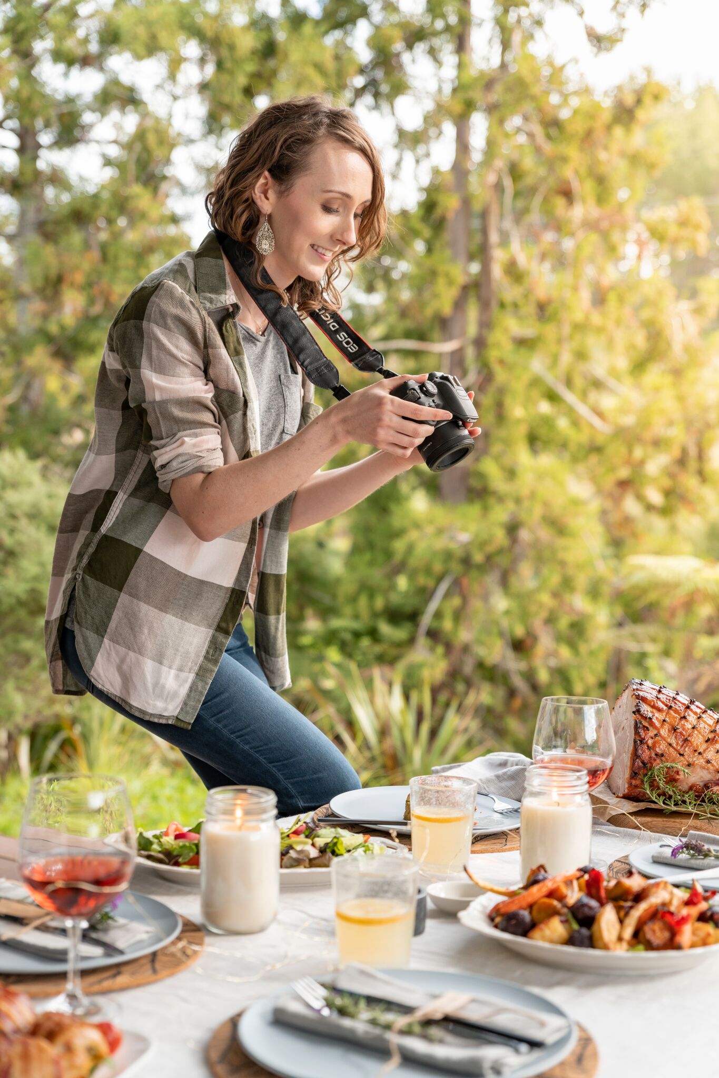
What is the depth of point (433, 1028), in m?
0.742
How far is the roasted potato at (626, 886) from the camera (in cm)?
97.7
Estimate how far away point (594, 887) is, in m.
0.983
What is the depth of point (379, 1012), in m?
0.763
